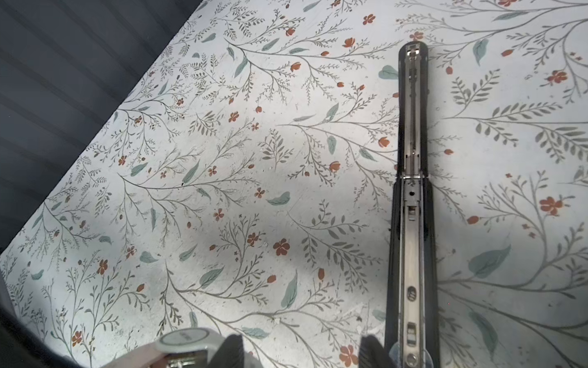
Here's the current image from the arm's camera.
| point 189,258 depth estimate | 0.310 metres |
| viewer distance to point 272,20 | 0.449 metres |
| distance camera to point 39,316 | 0.369 metres |
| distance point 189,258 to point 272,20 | 0.359 metres |
